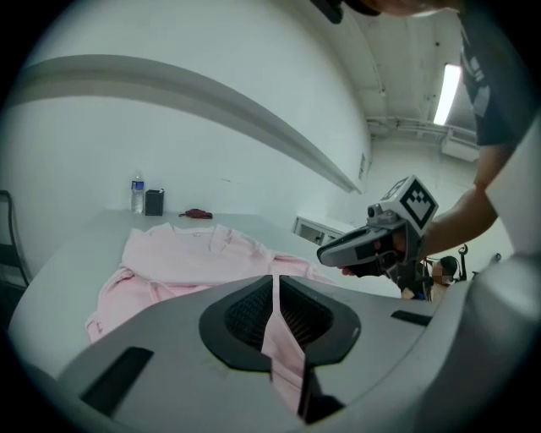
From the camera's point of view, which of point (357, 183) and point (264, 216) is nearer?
point (264, 216)

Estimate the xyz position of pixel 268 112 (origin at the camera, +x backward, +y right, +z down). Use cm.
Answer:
(-67.6, -3.0, -65.1)

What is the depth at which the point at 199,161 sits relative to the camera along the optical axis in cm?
64.9

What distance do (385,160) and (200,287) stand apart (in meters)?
3.90

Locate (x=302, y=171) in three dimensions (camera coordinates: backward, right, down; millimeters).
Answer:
(-1243, 297, -456)

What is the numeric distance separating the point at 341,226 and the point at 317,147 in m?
0.88

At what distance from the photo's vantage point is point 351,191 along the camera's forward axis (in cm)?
242.2

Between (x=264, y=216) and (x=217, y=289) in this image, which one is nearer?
(x=217, y=289)

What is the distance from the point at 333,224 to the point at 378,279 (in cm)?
95.9

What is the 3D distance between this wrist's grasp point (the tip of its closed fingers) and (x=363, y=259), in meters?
0.12

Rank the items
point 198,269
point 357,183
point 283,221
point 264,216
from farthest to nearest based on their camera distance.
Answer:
point 357,183
point 283,221
point 264,216
point 198,269

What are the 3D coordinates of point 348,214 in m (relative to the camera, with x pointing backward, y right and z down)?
(-2.749, 1.781, -0.034)

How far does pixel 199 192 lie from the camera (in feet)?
2.32

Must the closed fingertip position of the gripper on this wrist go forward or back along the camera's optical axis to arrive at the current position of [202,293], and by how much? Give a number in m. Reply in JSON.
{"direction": "back", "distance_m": 0.039}

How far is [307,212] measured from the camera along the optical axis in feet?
5.03

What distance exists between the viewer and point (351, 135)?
1.53m

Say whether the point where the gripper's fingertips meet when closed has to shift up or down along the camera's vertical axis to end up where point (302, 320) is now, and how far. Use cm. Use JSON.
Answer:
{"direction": "down", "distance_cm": 2.3}

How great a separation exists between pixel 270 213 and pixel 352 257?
0.99 meters

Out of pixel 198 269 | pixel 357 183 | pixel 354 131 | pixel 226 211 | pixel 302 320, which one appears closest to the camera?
pixel 302 320

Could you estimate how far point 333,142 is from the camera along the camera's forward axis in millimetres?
1229

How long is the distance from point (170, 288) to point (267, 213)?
3.128 feet

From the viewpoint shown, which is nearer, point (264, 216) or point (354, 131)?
point (264, 216)

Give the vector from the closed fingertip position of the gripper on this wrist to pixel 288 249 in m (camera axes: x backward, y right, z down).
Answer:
(-0.419, 0.058, 0.092)

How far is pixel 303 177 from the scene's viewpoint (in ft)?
4.23

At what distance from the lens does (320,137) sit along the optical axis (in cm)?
105.4

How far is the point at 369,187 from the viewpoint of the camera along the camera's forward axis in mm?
2685

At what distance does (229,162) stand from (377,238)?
843 millimetres
